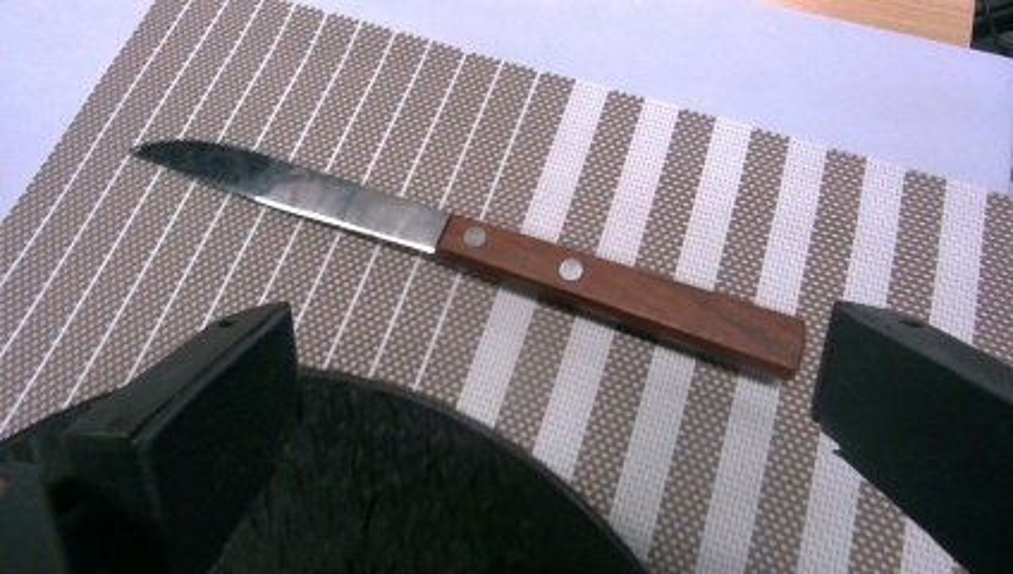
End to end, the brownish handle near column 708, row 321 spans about 95 mm.
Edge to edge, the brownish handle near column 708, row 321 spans 14 mm.
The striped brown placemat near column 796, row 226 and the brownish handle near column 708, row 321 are 45 mm apart.
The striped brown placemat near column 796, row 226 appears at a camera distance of 147 mm.
